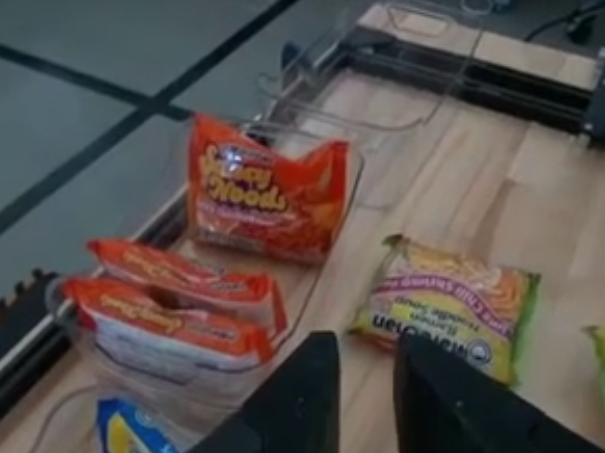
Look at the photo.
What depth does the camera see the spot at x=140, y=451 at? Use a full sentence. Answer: Along the camera's viewing axis, the spot at x=140, y=451 is 380 mm out.
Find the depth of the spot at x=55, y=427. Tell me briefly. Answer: The scene depth at the spot at x=55, y=427 is 498 mm.
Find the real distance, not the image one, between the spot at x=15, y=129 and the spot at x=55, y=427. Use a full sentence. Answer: The straight-line distance between the spot at x=15, y=129 and the spot at x=55, y=427 is 1894 mm.
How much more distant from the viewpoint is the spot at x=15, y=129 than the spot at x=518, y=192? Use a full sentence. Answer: Behind the spot at x=518, y=192, at a greater camera distance, sits the spot at x=15, y=129, by 1478 mm.
